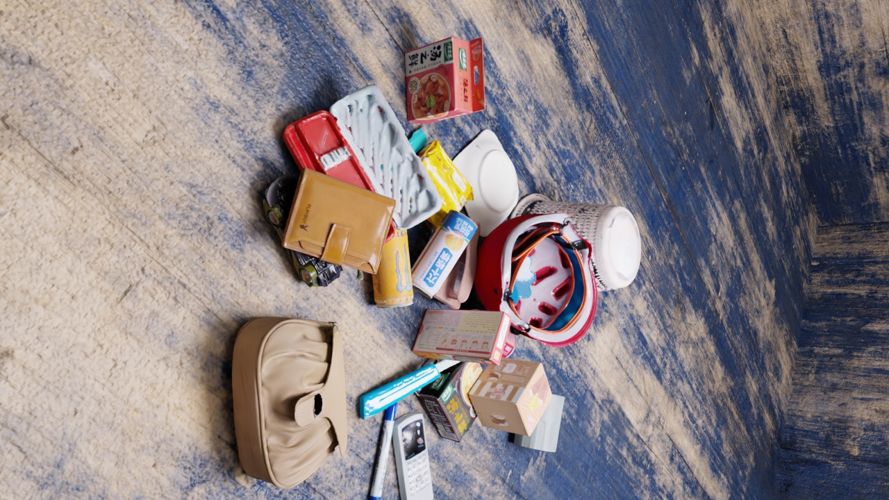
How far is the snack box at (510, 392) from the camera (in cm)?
104.9
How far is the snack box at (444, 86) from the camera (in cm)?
98.8
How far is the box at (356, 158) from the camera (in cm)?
87.3
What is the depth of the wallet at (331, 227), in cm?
81.9
